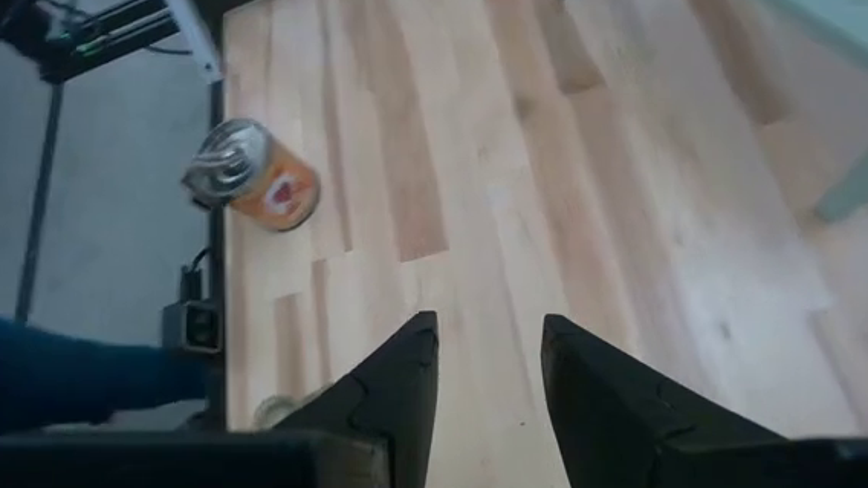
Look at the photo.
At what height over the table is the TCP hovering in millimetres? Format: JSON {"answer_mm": 288}
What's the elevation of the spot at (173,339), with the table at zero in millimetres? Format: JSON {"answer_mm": 53}
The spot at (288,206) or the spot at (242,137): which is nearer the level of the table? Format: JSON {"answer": "spot at (288,206)"}
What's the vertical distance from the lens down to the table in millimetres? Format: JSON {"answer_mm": 396}
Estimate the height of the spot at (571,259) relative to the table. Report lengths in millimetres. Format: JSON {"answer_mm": 0}
